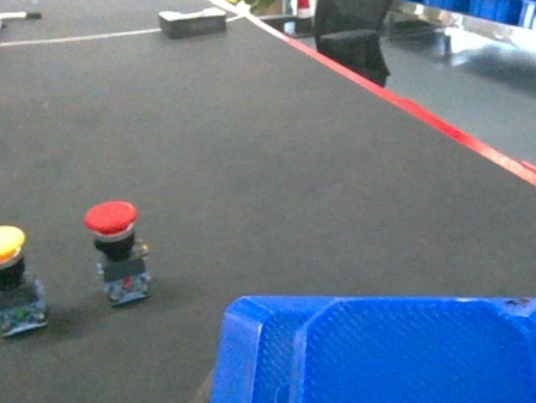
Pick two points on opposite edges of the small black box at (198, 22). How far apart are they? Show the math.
Actual size ~ 14.8 cm
Edges: (160, 26), (226, 20)
Apparent size = sqrt((226 - 160)**2 + (26 - 20)**2) = 66 px
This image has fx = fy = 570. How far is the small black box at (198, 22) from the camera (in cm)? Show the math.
Depth = focal length * actual size / apparent size = 570 * 14.8 / 66 = 127.8 cm
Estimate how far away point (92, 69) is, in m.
1.07
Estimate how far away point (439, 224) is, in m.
0.58
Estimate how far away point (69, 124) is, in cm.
84.0
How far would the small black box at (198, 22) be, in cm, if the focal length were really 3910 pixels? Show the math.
Depth = focal length * actual size / apparent size = 3910 * 14.8 / 66 = 876.8 cm
